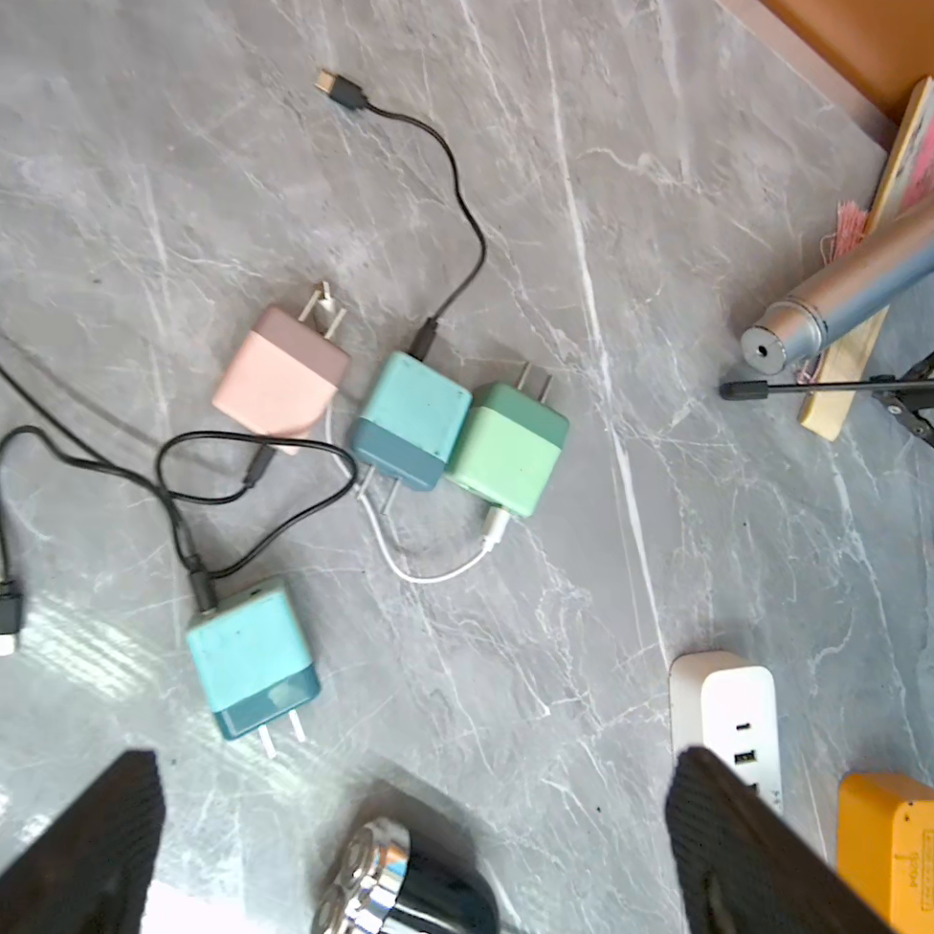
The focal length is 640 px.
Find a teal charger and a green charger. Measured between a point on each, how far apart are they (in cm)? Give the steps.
Teal charger: pixel (406, 432), depth ≈ 27.0 cm
Green charger: pixel (508, 447), depth ≈ 28.0 cm
Difference across the image ≈ 4.5 cm
Depth difference = 28.0 − 27.0 = 1.0 cm
Total distance = √(difference across the image² + depth difference²) = √(4.5² + 1.0²) = 4.6 cm
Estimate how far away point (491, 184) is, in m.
0.316
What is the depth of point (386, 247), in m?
0.301
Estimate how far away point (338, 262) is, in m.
0.295
